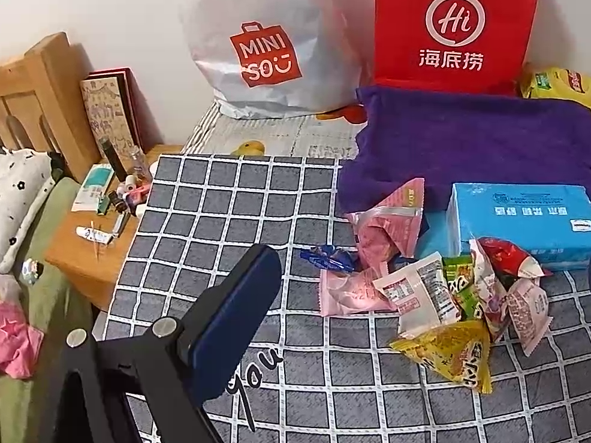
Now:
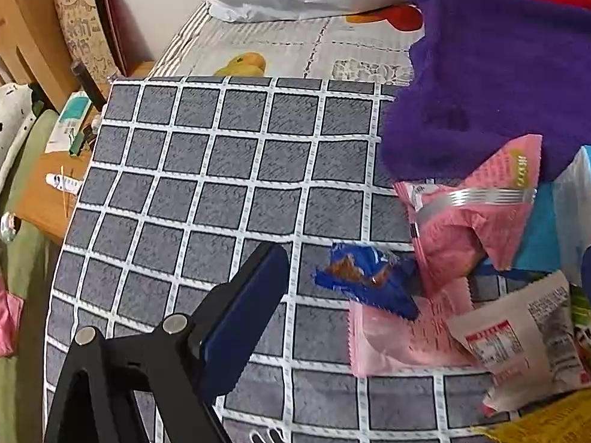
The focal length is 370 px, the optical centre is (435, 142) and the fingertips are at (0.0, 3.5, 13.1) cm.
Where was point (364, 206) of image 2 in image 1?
[329, 227]
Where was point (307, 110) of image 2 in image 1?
[293, 176]
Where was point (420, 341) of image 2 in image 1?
[358, 293]
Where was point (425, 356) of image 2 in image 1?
[361, 302]
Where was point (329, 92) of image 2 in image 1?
[307, 165]
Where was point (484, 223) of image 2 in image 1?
[389, 224]
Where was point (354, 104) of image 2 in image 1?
[322, 171]
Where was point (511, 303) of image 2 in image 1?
[408, 269]
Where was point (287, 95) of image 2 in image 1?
[281, 167]
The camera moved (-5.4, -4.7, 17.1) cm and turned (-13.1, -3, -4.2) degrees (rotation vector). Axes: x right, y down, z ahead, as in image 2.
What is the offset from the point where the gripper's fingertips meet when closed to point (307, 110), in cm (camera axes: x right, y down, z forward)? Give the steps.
Match in image 1: (293, 176)
Lens distortion: too large to triangulate
Depth ~ 27.4 cm
Right of the camera ~ -9.9 cm
Down from the camera ~ -2.5 cm
From the fingertips = (right, down, depth) - fingertips = (-9.9, -2.5, 27.4) - (0.0, 3.5, 13.1) = (-9.9, -6.0, 14.3) cm
Between the fingers? no
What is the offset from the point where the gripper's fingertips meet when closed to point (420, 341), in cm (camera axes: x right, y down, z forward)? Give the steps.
Match in image 1: (358, 293)
Lens distortion: noticeable, but triangulation still works here
With the camera's turn undone = (358, 293) rotated by (13.1, 3, 4.2) degrees = (375, 196)
Shift in y = 196 - 341 = -145 px
Pixels from centre = 196 - 142 = 54 px
Depth = (focal length * move down - pixels from centre * move ahead) / shift = (370 * (-4.7) - 54 * 17.1) / (-145) = (-1739 - 923.4) / (-145) = -2662.4 / (-145) = 18.4 cm
Right of the camera ~ -0.8 cm
Down from the camera ~ 11.1 cm
From the fingertips = (right, down, depth) - fingertips = (-0.8, 11.1, 18.4) - (0.0, 3.5, 13.1) = (-0.8, 7.6, 5.3) cm
Between the fingers? no
